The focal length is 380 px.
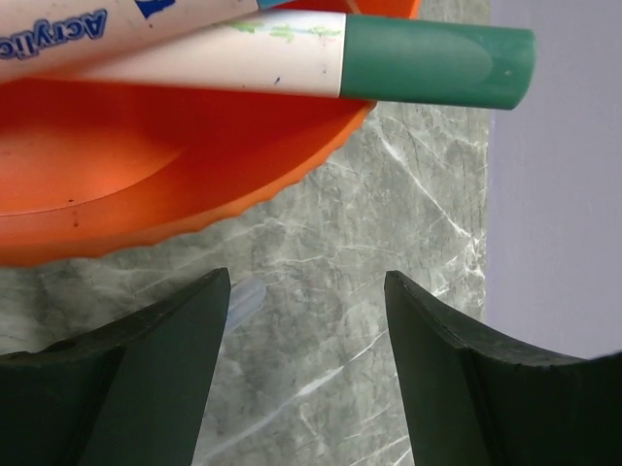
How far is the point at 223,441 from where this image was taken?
16.7 cm

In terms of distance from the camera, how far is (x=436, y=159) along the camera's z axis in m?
0.25

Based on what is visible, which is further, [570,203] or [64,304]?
[570,203]

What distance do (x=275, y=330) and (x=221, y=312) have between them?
46mm

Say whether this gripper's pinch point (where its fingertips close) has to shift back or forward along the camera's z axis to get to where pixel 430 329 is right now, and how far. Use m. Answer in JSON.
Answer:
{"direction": "back", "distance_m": 0.061}

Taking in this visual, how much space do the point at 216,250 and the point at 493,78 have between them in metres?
0.12

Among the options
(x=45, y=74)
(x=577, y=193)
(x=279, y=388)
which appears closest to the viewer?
(x=45, y=74)

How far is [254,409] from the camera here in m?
0.18

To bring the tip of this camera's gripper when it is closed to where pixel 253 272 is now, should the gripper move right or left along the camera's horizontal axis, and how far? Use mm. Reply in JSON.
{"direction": "left", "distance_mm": 23}

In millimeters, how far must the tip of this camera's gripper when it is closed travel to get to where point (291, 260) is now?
34

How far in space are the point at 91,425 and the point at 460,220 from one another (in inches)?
10.35

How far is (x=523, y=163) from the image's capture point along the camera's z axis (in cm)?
28.6

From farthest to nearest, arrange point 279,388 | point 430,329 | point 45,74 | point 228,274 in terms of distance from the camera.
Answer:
point 279,388 > point 228,274 > point 430,329 > point 45,74

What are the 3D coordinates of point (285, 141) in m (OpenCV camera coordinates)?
(-0.006, -0.017, 0.071)

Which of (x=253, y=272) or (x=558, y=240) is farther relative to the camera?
(x=558, y=240)

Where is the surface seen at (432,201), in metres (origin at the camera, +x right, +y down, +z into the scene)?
(0.077, -0.020, 0.255)

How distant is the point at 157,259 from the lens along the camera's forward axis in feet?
0.46

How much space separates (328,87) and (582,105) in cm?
26.5

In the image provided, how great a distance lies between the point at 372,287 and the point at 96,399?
17.4cm

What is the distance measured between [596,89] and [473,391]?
266 mm

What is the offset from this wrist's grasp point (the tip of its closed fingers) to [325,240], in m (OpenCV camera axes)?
(0.009, -0.014, 0.046)

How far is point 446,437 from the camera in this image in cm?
7.8

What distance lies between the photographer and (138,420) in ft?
0.26

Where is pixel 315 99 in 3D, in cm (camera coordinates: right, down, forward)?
(-0.1, -2.5, 7.2)

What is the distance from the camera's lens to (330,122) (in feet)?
0.22

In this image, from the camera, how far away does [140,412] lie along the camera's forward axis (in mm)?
78

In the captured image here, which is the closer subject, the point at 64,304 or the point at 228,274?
the point at 64,304
